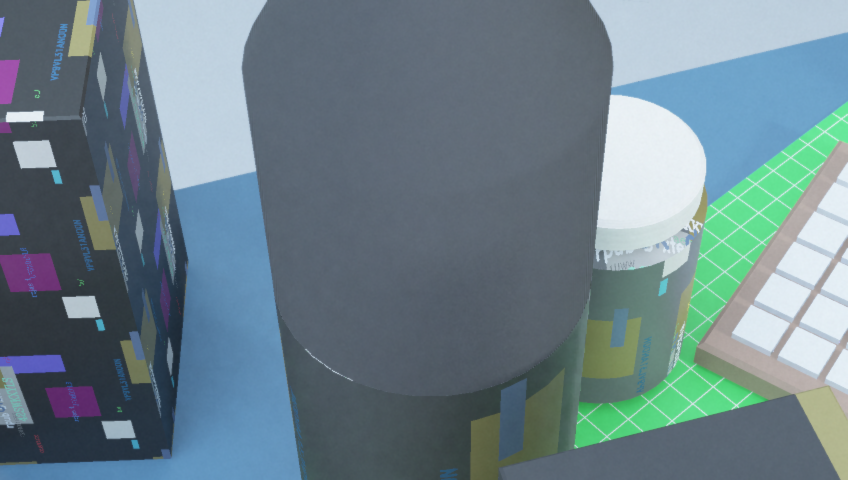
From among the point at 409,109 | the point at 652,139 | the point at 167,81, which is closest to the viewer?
the point at 409,109

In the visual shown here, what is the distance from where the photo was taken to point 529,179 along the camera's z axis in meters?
0.34

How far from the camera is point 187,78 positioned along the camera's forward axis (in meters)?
1.81

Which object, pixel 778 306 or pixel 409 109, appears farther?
pixel 778 306

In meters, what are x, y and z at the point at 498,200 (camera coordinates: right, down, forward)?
(0.017, -0.009, 0.340)

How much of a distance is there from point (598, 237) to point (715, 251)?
0.448 ft

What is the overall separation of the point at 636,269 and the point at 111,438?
0.20 m

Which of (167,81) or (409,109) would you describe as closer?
(409,109)

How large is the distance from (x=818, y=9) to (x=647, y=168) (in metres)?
1.44

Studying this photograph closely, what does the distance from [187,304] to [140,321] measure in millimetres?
102

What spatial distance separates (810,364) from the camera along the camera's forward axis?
1.857 ft

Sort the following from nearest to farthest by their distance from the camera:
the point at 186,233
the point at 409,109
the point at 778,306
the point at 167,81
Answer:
the point at 409,109, the point at 778,306, the point at 186,233, the point at 167,81

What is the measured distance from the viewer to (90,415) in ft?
1.77

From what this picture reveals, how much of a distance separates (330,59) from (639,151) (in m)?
0.21

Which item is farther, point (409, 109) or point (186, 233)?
point (186, 233)

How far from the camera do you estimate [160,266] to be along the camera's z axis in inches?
21.86

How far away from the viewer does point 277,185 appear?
0.36 m

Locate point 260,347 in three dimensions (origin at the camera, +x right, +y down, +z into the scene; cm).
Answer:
(-6.4, 4.2, 59.7)

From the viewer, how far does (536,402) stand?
1.353ft

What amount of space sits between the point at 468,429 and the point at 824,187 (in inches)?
10.95

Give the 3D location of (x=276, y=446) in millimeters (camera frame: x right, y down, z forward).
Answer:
(-55, 77, 568)

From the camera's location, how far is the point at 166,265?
56.9 centimetres

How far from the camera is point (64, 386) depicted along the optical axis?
1.729ft
